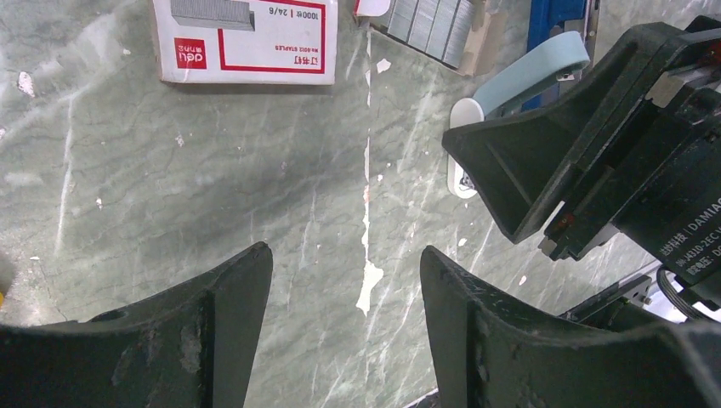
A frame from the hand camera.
I'm trying to figure out if pixel 196,261 or pixel 668,119 is closer to the camera. Which? Use a full sentence. Answer: Of pixel 196,261 and pixel 668,119, the shallower in depth is pixel 668,119.
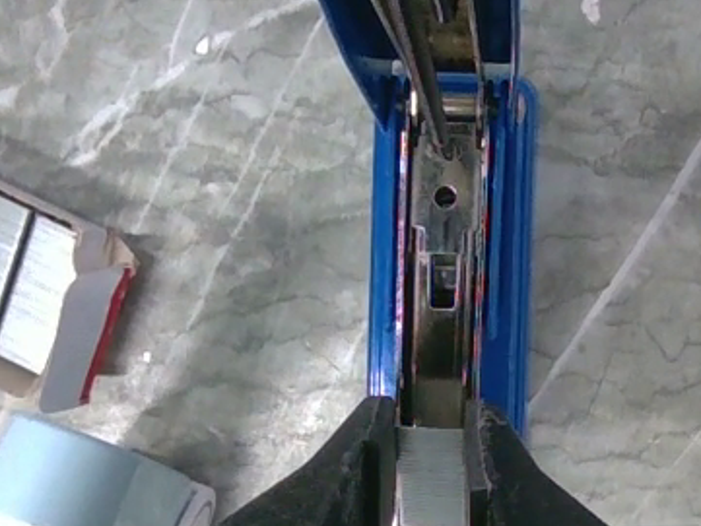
I'm trying to figure out if pixel 651,200 or pixel 142,317 is closer to the camera. Which? Use a full sentence. Answer: Of pixel 651,200 and pixel 142,317, the shallower in depth is pixel 651,200.
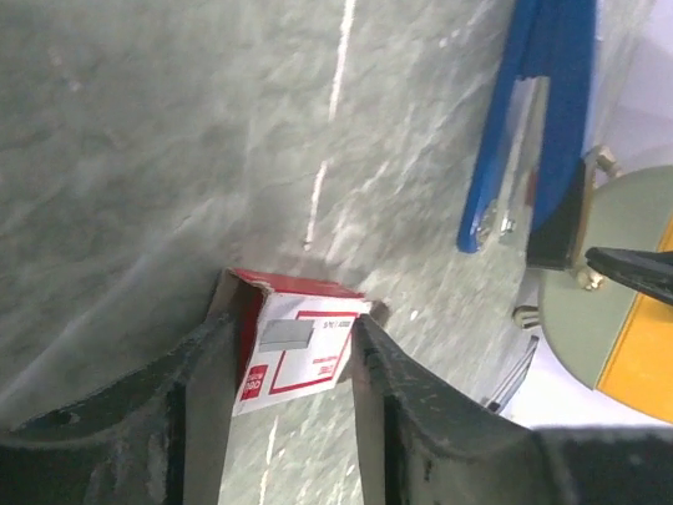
I'm trying to figure out if pixel 243,180 or pixel 272,427 is closer to the camera. Which? Use a full sentence. Answer: Of pixel 243,180 and pixel 272,427, the shallower in depth is pixel 243,180.
